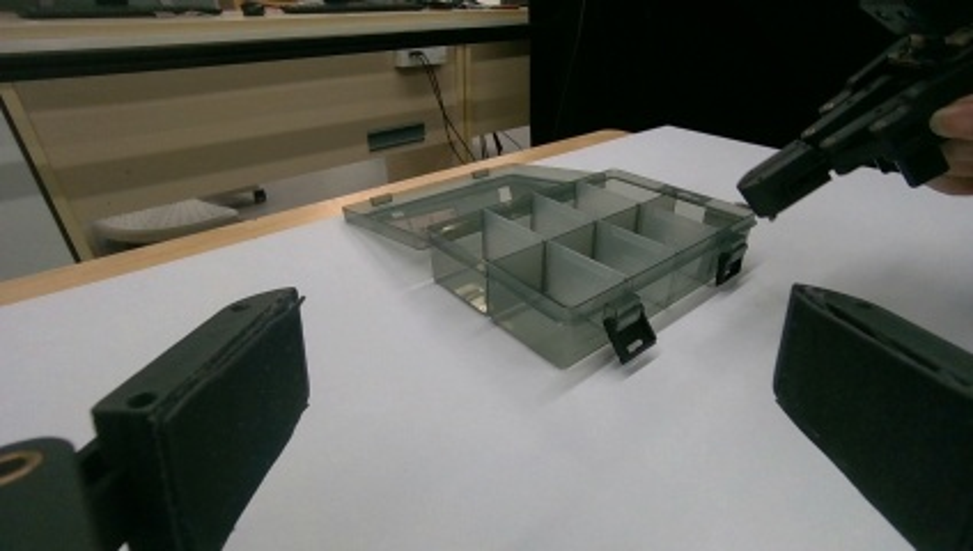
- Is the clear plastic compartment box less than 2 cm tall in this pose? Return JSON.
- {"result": false}
